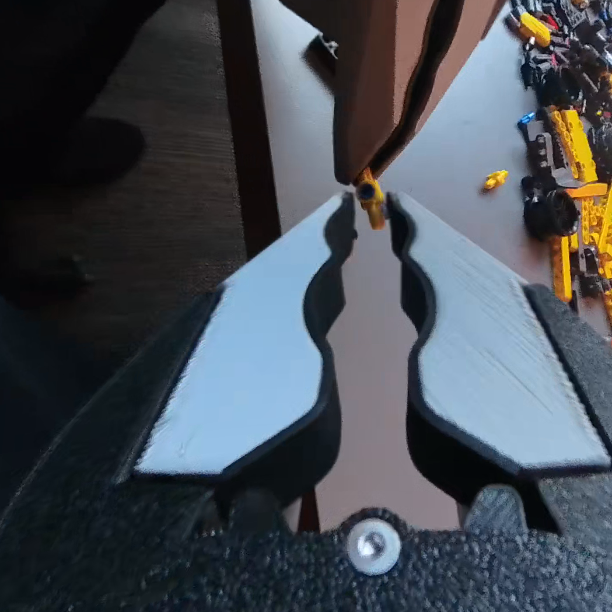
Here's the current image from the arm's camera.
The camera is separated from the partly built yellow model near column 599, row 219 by 32.0 cm.
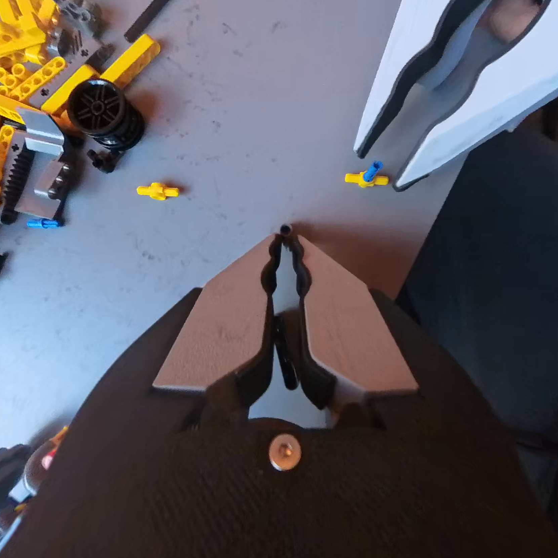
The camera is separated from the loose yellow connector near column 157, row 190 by 15.1 cm.
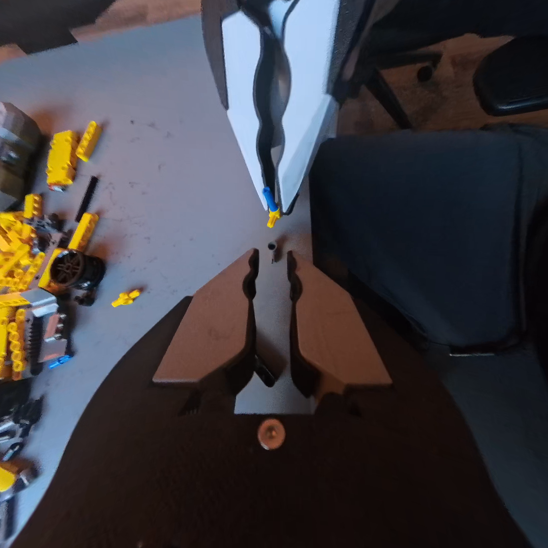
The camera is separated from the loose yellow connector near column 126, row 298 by 17.9 cm.
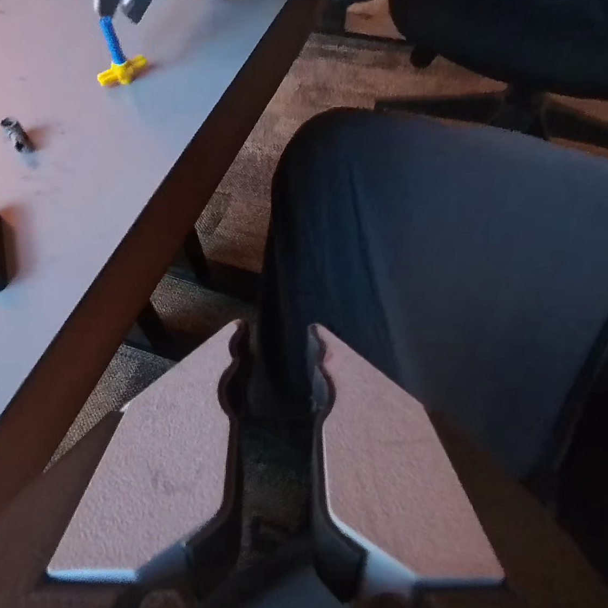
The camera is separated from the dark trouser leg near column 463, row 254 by 27.2 cm.
